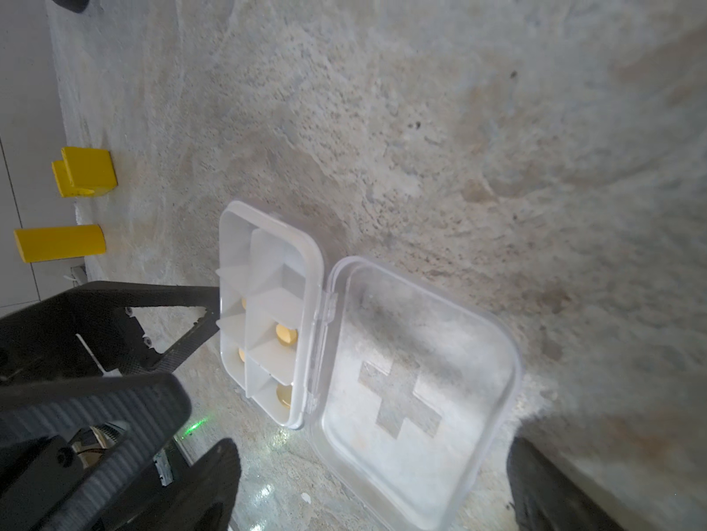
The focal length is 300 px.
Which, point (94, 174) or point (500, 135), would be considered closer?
point (500, 135)

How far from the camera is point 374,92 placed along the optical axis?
0.344 feet

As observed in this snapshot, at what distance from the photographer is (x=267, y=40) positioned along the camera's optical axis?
0.133m

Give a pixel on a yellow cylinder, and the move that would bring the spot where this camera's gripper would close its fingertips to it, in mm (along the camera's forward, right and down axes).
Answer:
(60, 243), offset (225, -300, -76)

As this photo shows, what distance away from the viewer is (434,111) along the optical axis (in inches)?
3.65

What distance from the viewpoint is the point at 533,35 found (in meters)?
0.074

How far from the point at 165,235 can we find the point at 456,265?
22.7cm

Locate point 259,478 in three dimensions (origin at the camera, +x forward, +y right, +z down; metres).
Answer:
(0.215, -0.068, 0.145)

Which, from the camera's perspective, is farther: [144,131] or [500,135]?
[144,131]

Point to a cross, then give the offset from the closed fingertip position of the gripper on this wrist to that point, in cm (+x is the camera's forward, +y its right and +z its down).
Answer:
(400, 400), offset (2.6, 1.4, -0.4)

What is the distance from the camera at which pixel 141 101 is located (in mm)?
221

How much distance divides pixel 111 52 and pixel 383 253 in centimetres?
26.5

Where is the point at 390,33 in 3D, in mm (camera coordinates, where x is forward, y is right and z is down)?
(98, 12, -68)

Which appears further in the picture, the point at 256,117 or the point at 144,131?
the point at 144,131

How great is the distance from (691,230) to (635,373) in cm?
3.4

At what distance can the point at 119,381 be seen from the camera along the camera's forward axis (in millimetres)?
99

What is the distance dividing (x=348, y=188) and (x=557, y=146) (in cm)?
7.0

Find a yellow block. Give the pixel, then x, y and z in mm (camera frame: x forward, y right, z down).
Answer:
(85, 172), at (267, -225, -72)

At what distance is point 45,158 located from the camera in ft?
1.353

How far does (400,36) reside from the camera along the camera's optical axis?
0.314 feet
